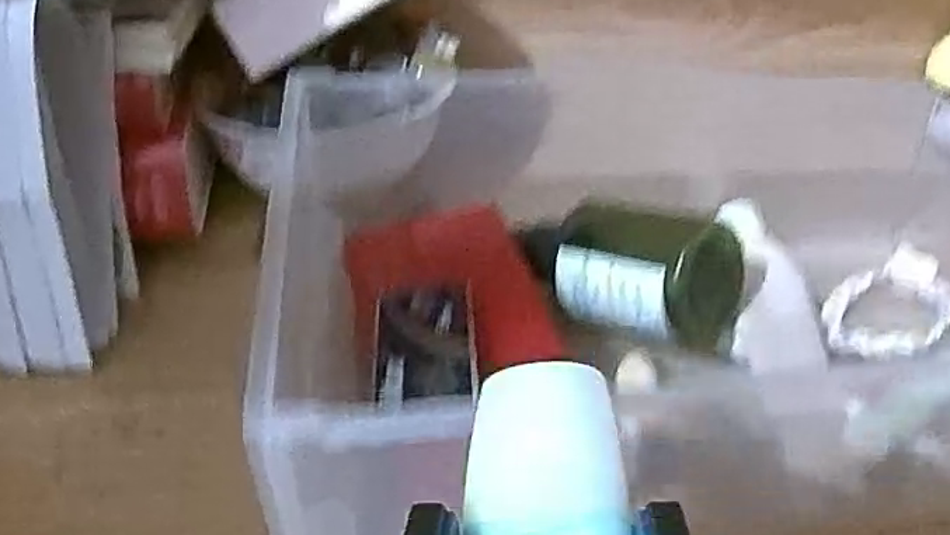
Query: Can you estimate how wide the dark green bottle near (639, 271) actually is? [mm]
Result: The dark green bottle near (639, 271): about 38 mm.
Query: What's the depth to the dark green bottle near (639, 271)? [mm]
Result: About 257 mm from the camera.
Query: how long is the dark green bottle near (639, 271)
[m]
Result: close to 0.078 m
